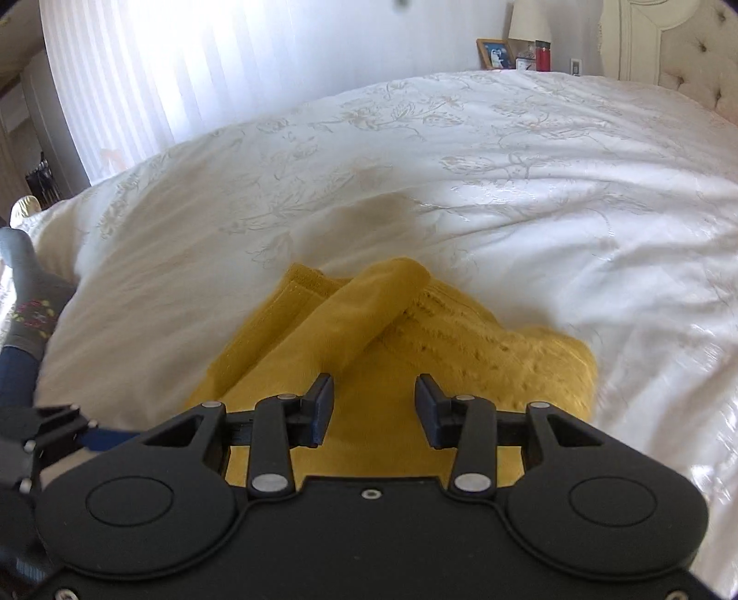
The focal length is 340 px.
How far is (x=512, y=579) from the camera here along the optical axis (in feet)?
0.111

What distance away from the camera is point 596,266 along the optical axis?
0.809ft

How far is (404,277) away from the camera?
17.2 cm

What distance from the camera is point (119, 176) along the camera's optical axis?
501 mm

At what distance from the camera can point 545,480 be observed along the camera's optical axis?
0.053m

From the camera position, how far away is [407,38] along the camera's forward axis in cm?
115.8

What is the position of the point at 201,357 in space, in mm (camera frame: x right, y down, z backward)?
(-129, 40, -236)

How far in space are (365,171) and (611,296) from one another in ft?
0.983

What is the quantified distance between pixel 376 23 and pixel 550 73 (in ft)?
2.689

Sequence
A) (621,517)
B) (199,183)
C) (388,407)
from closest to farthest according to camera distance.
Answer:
(621,517)
(388,407)
(199,183)

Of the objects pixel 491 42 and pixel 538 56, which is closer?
pixel 538 56

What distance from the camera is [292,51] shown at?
1.045 m

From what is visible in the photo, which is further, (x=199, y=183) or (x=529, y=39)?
(x=529, y=39)

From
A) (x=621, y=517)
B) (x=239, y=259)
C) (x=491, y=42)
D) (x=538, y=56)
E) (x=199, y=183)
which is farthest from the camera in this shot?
(x=491, y=42)

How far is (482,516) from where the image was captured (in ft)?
0.158

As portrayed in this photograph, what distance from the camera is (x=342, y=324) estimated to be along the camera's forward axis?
6.23 inches

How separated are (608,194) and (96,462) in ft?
1.430

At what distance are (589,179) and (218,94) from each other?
1.283 metres

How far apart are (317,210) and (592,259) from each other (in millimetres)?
269

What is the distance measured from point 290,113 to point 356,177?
326 millimetres

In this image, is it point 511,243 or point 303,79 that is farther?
point 303,79

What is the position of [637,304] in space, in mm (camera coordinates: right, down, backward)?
(213, 1, -217)

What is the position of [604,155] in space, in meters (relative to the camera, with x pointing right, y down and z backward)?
(0.320, -0.204, -0.364)
